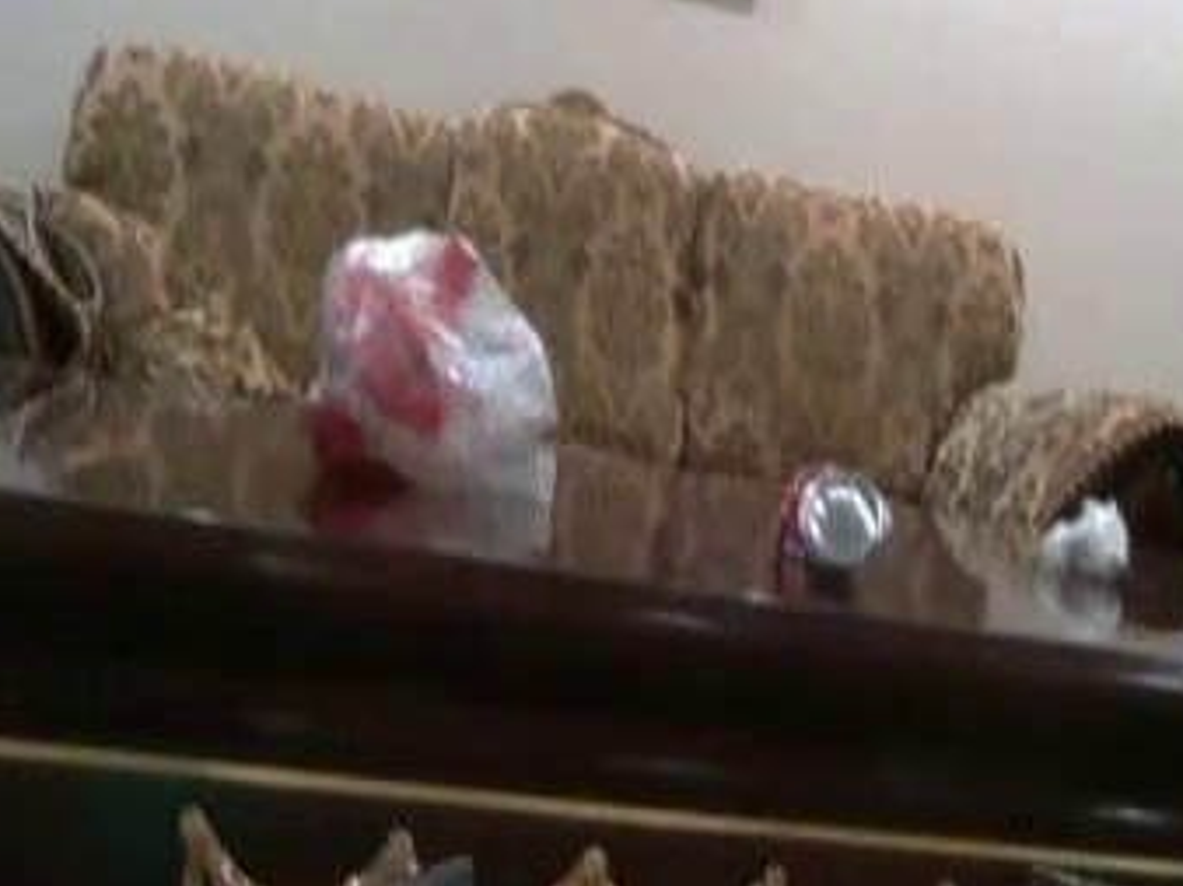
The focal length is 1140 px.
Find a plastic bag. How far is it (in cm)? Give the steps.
Position in the image: (432, 393)
Opposite edges: (322, 355), (549, 369)
Size in pixels = √((549 − 322)² + (369 − 355)²) = 227 px
Real size ≈ 15.9 cm
Depth = focal length × real size ÷ size in pixels = 1140 × 15.9 ÷ 227 = 79.9 cm
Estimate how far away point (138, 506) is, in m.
0.609
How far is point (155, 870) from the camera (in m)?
0.634
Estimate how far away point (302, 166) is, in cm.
233.2
